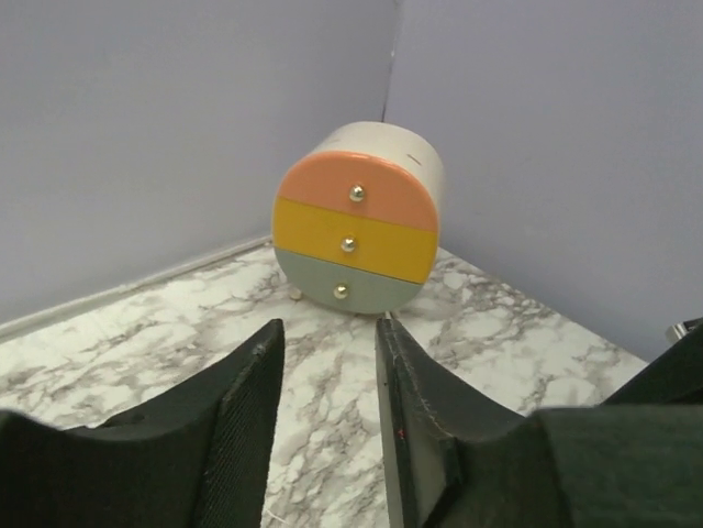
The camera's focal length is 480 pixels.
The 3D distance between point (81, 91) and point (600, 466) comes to sixty-seven centimetres.
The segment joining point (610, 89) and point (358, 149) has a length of thirty-nine centimetres.
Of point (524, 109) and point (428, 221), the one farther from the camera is point (524, 109).
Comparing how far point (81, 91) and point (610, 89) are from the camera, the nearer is point (81, 91).
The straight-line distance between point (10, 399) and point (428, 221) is fifty-three centimetres.
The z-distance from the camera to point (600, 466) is three centimetres.
